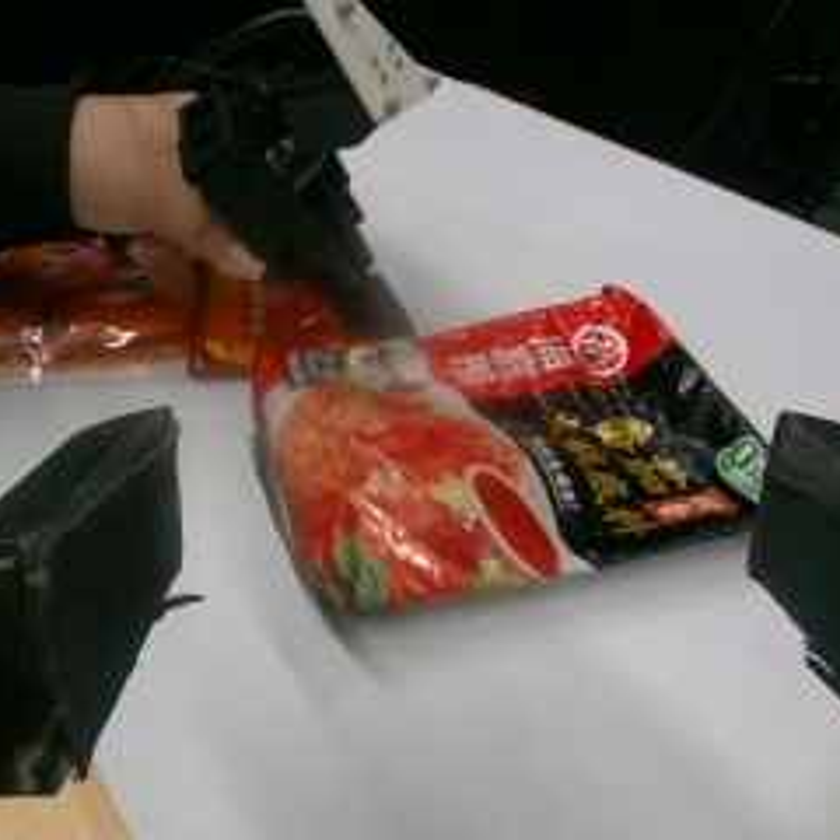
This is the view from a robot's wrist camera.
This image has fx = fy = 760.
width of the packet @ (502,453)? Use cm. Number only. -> 19.6
